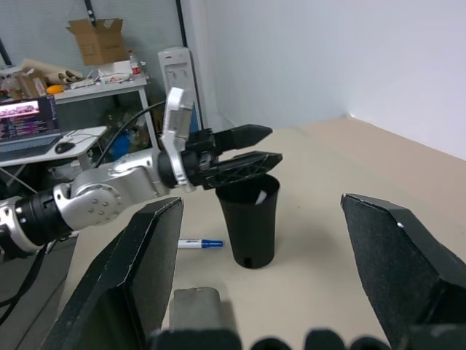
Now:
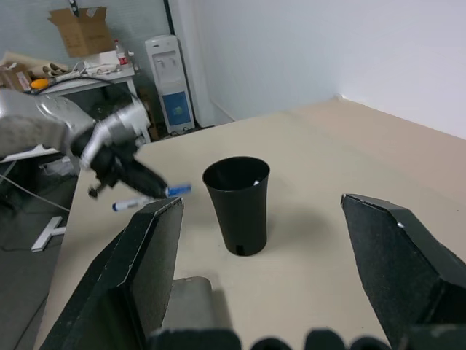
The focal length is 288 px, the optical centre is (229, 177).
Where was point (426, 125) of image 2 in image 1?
[433, 147]
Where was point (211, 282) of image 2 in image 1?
[220, 293]
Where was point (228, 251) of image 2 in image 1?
[237, 264]
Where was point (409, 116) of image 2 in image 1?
[416, 137]
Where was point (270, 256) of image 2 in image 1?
[277, 269]
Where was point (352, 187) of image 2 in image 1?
hidden
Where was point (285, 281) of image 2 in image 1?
[292, 294]
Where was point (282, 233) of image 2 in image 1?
[289, 248]
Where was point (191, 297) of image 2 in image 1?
[201, 306]
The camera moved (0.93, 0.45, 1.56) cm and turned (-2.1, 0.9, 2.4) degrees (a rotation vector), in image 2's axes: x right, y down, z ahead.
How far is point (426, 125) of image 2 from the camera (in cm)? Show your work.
In image 1: (433, 147)
Lens distortion: small
With the camera's turn undone = (433, 147) rotated by (2.1, -0.9, -2.4) degrees = (426, 128)
Shift in y = 128 - 125 = 3 px, too small to triangulate
Estimated depth ≈ 62.1 cm
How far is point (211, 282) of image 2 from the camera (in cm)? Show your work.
In image 1: (220, 293)
Lens distortion: small
With the camera's turn undone = (220, 293) rotated by (2.1, -0.9, -2.4) degrees = (220, 281)
Shift in x = 220 - 211 = 9 px, too small to triangulate
Estimated depth ≈ 34.0 cm
